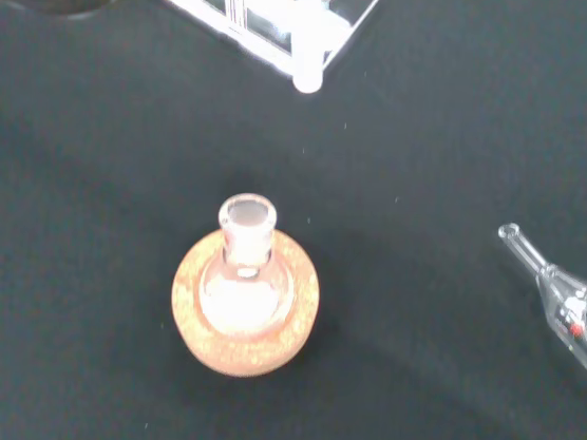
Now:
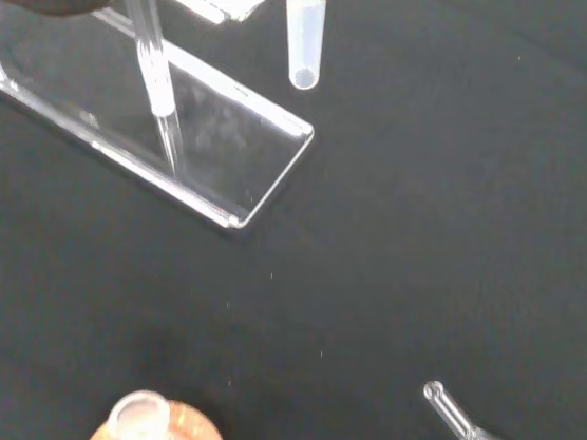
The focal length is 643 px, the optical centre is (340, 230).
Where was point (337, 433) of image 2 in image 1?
[414, 267]
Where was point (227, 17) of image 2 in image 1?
out of view
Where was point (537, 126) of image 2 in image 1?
out of view
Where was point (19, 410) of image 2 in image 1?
[111, 236]
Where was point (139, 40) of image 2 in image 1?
out of view
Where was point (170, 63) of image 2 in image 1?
out of view
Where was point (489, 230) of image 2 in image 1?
[559, 88]
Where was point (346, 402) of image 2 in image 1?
[422, 240]
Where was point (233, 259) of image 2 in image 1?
[308, 107]
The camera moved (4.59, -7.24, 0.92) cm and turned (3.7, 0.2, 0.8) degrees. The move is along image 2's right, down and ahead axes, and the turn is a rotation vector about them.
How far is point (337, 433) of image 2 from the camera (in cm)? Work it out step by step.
Same point in image 1: (414, 267)
Lens distortion: small
With the camera's turn undone = (414, 267) rotated by (-3.7, -0.2, -0.8) degrees = (413, 308)
Disparity in y = 308 - 433 = -125 px
Pixels from centre = 308 - 230 = 78 px
Depth = (focal length * move down - pixels from centre * move ahead) / disparity = (643 * (-7.24) - 78 * 0.92) / (-125) = (-4655.32 - 71.76) / (-125) = -4727.08 / (-125) = 37.8 cm
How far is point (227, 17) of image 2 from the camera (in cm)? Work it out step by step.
Same point in image 1: out of view, so can't triangulate
Estimated depth ≈ 27.4 cm
